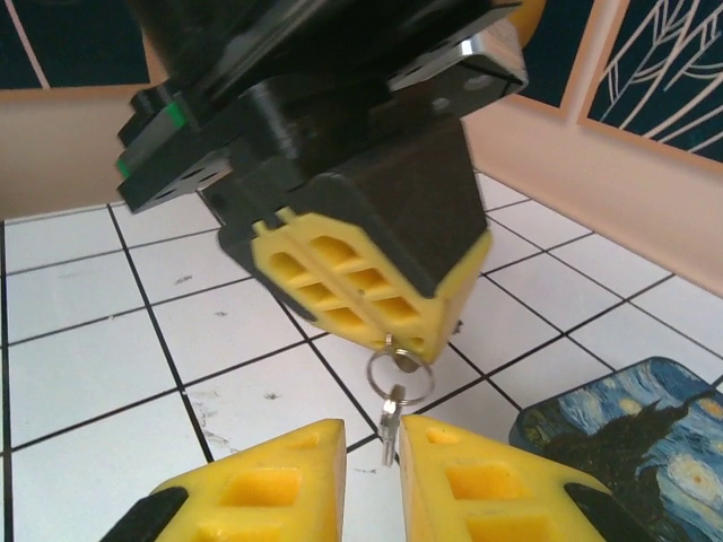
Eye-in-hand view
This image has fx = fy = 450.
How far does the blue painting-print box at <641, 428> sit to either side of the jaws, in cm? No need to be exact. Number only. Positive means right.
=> 14
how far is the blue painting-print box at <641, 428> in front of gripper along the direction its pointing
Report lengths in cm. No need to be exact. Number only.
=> 9
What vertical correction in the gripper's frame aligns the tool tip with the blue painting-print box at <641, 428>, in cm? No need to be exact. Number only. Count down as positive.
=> 9
